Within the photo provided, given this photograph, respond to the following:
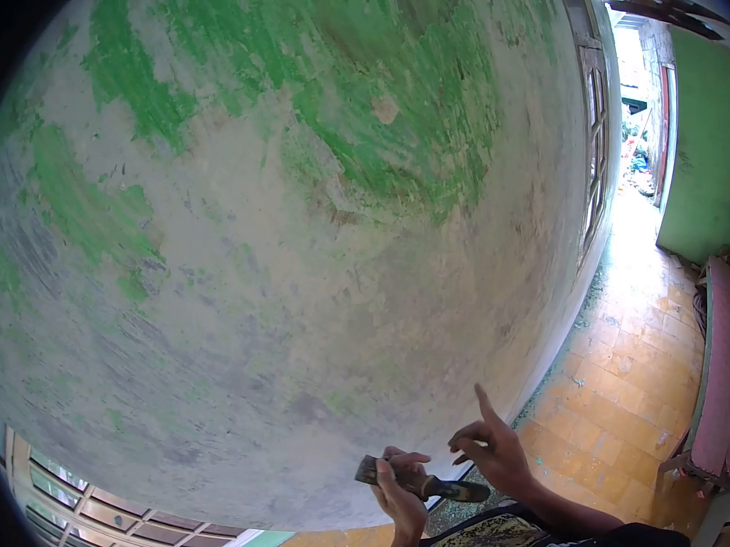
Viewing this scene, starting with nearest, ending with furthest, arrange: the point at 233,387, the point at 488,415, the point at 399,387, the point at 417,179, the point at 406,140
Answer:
the point at 233,387
the point at 406,140
the point at 417,179
the point at 488,415
the point at 399,387

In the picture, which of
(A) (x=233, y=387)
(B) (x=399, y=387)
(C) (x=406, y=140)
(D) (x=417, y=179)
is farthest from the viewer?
(B) (x=399, y=387)

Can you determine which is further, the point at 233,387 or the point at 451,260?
the point at 451,260

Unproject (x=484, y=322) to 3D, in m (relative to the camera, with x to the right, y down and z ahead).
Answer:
(0.217, 0.088, 0.472)

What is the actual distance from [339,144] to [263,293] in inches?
4.92

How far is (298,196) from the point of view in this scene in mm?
193

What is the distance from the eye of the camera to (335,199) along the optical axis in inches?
8.39

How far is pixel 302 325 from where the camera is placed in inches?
9.14

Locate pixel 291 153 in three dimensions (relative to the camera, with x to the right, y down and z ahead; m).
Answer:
(-0.053, -0.083, 0.178)

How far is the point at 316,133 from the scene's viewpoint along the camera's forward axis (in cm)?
18.3

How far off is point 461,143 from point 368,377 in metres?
0.289

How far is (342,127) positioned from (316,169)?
3.9 centimetres

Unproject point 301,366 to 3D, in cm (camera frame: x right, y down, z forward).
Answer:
(-6.0, 8.6, 24.6)

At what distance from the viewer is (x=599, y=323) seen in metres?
1.557

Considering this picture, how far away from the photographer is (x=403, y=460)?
0.911ft

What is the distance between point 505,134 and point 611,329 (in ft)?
6.878

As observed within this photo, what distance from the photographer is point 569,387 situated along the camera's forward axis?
1381 millimetres

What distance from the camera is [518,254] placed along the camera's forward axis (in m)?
0.472

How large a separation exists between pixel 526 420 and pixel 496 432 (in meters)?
1.555

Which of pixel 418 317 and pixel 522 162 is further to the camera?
pixel 522 162

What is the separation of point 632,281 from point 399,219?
2575mm

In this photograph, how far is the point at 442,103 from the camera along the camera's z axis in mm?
239

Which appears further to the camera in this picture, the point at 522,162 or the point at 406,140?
the point at 522,162
